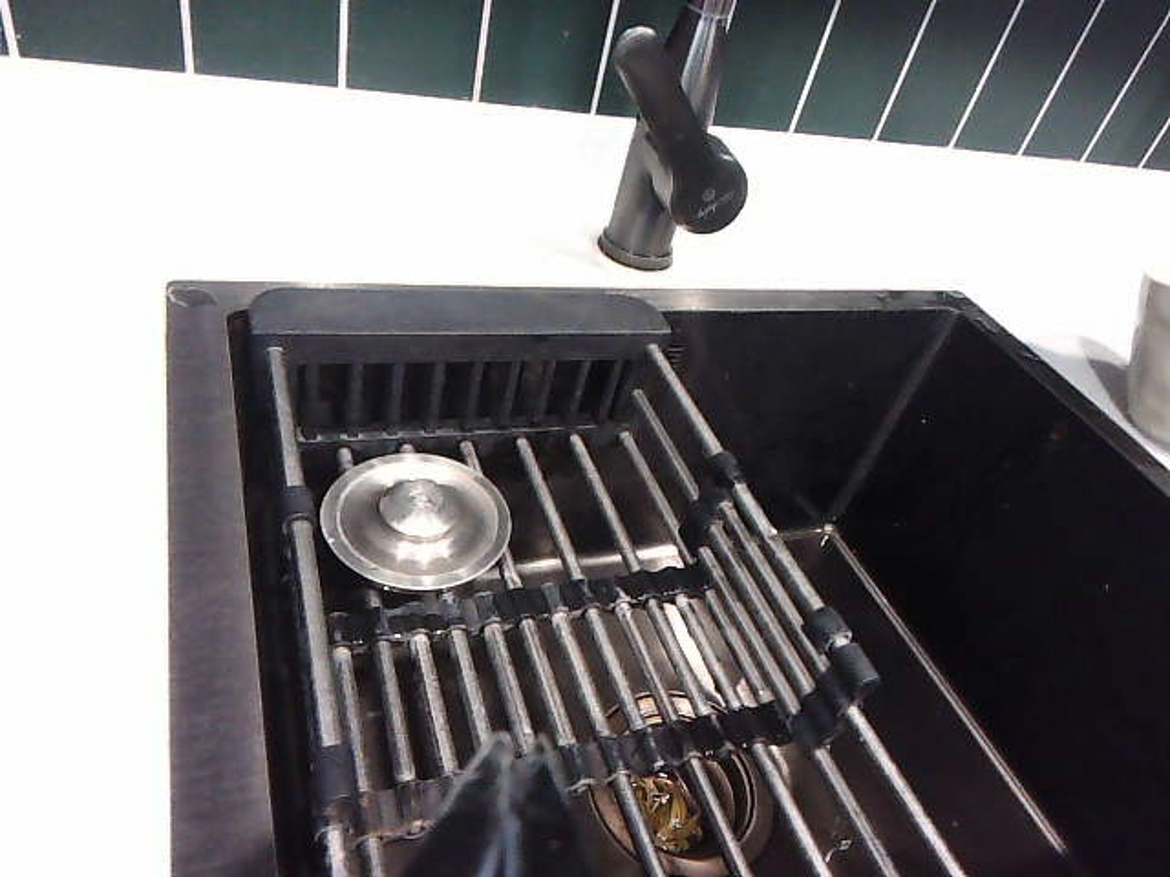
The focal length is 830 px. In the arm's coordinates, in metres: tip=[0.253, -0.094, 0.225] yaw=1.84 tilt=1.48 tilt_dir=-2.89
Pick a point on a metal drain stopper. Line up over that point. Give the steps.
Metal drain stopper: pixel (414, 517)
Going straight down, the gripper lands: below the picture
Error right in the picture ≈ -0.048 m
Error up in the picture ≈ 0.234 m
Picture right, in the arm's axes = (cos(yaw), sin(yaw)) = (cos(1.84), sin(1.84)) = (-0.266, 0.964)
Picture up, in the arm's axes = (-sin(yaw), cos(yaw)) = (-0.964, -0.266)
Move = error right × picture right + error up × picture up = -0.048 × (-0.266, 0.964) + 0.234 × (-0.964, -0.266) = (-0.213, -0.109) m
Goal = tip + move = (0.253, -0.094) + (-0.213, -0.109) = (0.040, -0.203) m
Distance to move = √((-0.213)² + (-0.109)²) = 0.239 m
Lined up to begin with (within 0.02 m)? 0.239 ≥ 0.02, so no
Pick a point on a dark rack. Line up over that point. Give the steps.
Dark rack: pixel (547, 640)
Going straight down, the gripper lands: below the picture
Error right in the picture ≈ 0.020 m
Error up in the picture ≈ 0.201 m
Picture right, in the arm's axes = (cos(yaw), sin(yaw)) = (cos(1.84), sin(1.84)) = (-0.266, 0.964)
Picture up, in the arm's axes = (-sin(yaw), cos(yaw)) = (-0.964, -0.266)
Move = error right × picture right + error up × picture up = 0.020 × (-0.266, 0.964) + 0.201 × (-0.964, -0.266) = (-0.199, -0.034) m
Goal = tip + move = (0.253, -0.094) + (-0.199, -0.034) = (0.054, -0.128) m
Distance to move = √((-0.199)² + (-0.034)²) = 0.202 m
Lined up to begin with (within 0.02 m)? 0.202 ≥ 0.02, so no
